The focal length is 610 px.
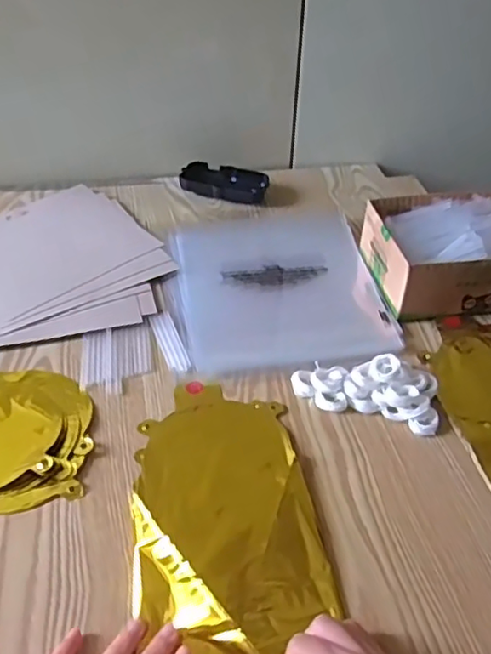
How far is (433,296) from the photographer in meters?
0.599

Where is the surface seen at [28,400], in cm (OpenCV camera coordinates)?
(-18.9, 6.5, 53.5)

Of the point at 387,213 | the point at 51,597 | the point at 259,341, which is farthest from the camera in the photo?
the point at 387,213

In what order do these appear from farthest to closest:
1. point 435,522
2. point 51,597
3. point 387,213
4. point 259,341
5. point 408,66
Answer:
point 408,66
point 387,213
point 259,341
point 435,522
point 51,597

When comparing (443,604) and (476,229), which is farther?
(476,229)

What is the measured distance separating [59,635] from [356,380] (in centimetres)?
30.7

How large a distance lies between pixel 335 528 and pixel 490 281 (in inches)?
11.99

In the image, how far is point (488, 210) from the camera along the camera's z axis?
2.100ft

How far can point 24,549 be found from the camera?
0.440 m

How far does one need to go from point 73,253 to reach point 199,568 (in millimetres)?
398

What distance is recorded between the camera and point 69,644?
15.09 inches

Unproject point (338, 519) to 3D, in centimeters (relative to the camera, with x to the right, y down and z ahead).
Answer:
(7.1, 14.7, 46.0)

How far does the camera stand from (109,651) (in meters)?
0.380

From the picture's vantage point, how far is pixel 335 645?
356mm

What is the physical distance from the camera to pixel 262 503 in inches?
18.20

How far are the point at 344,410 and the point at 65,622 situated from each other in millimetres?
273

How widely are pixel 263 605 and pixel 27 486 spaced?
0.204m

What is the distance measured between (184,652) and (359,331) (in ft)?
1.101

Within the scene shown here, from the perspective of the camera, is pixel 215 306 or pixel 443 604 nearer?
pixel 443 604

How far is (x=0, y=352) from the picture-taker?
57.9cm

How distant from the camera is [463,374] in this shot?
56.8 centimetres

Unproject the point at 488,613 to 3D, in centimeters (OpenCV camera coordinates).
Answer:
(16.7, 19.7, 41.2)

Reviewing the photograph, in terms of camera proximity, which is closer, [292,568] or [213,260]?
[292,568]
